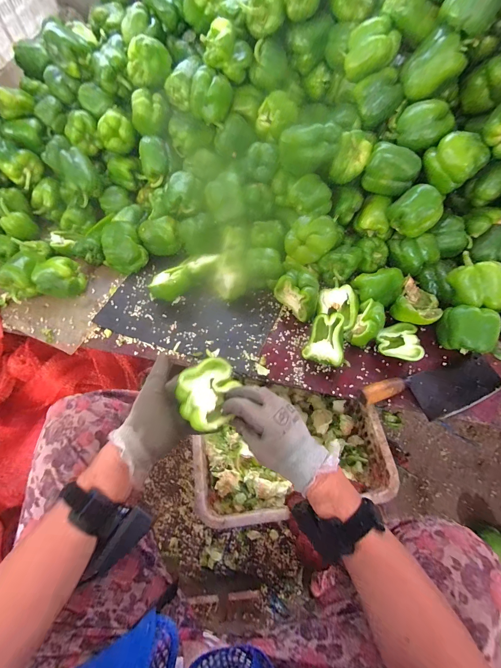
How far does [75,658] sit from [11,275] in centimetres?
69.1

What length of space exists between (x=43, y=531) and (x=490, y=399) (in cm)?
71.7

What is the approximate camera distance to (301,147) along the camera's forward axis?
0.56 meters

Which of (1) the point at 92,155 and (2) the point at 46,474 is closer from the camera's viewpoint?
(2) the point at 46,474

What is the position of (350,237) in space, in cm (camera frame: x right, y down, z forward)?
(25.4, -24.4, 71.3)

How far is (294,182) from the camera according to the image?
61.6 cm

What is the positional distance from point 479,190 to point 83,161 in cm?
93.1

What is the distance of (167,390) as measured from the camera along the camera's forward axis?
1.281ft

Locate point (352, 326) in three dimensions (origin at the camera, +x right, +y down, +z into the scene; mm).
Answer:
(212, -15, 584)

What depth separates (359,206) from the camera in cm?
65.3

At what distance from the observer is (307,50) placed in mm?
645

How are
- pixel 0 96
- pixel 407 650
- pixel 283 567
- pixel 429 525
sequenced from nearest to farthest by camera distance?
pixel 407 650 → pixel 429 525 → pixel 283 567 → pixel 0 96

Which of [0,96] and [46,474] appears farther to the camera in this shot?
[0,96]

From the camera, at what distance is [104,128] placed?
2.292 ft

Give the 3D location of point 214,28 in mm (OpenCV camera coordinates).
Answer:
(-76, -646, 597)

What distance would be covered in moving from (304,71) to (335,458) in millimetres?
853

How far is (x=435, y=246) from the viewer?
0.61m

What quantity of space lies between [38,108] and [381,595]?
1230 millimetres

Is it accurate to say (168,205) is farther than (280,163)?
Yes

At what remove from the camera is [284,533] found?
0.70 meters

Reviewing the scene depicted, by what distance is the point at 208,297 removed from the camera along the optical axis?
0.67 metres

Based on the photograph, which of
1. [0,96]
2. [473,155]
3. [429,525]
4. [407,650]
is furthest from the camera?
[0,96]

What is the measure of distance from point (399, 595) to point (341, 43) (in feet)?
3.10
